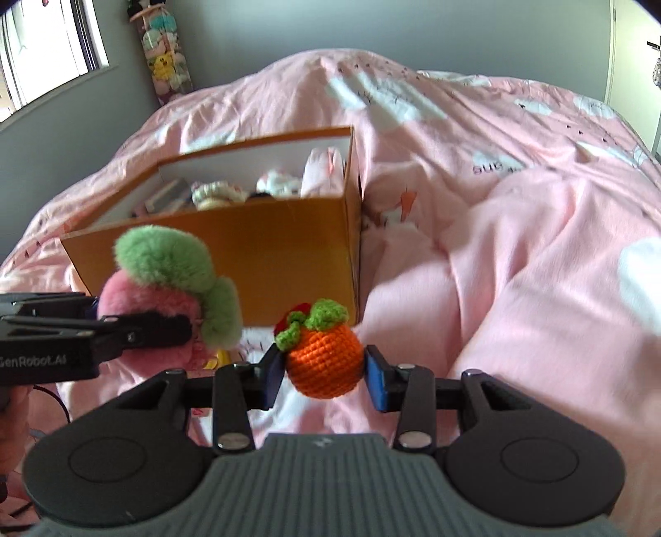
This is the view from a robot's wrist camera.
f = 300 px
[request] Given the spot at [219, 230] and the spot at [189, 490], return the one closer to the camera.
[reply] the spot at [189, 490]
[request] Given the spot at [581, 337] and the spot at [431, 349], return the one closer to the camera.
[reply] the spot at [581, 337]
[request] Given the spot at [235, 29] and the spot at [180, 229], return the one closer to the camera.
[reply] the spot at [180, 229]
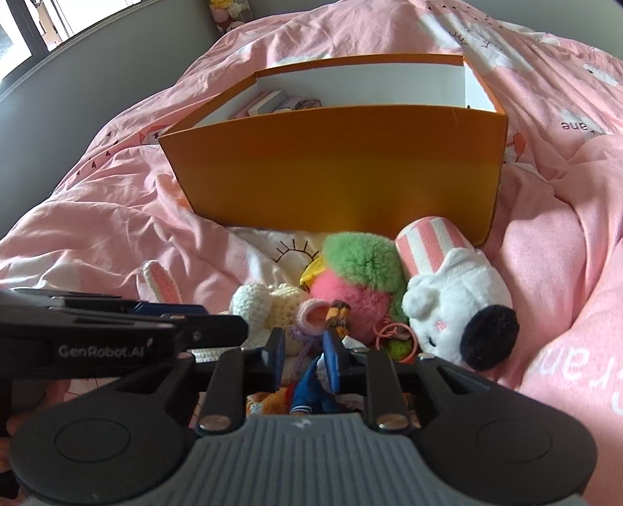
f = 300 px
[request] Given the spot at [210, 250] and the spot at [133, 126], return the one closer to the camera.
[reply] the spot at [210, 250]
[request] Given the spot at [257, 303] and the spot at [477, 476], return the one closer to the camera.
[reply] the spot at [477, 476]
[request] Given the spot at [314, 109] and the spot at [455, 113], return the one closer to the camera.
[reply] the spot at [455, 113]
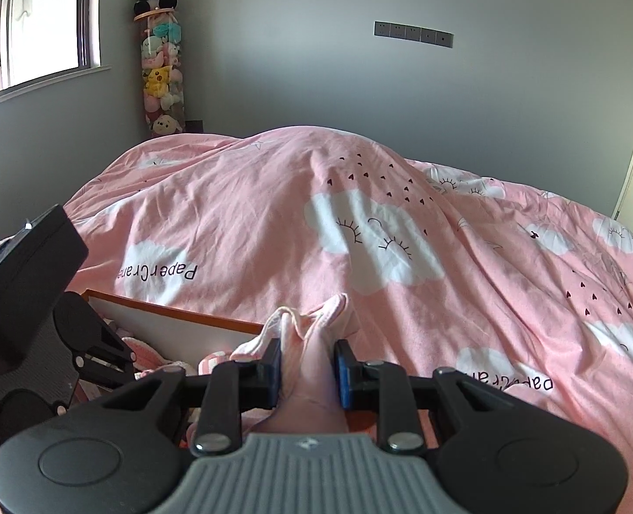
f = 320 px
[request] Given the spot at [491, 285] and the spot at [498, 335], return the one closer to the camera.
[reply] the spot at [498, 335]
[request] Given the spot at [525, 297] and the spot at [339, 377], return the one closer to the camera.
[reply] the spot at [339, 377]
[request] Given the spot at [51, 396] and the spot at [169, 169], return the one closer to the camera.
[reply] the spot at [51, 396]
